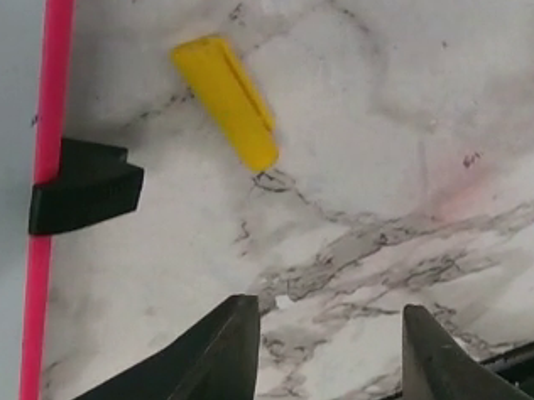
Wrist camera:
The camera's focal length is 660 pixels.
From end to end, how long is the yellow marker cap @ (205, 59)? In centimetres, please. Round it.
=> 4cm
Tell me if the yellow marker cap @ (205, 59) would slide into a 3cm opening without touching the sides. Reply YES or NO.
=> YES
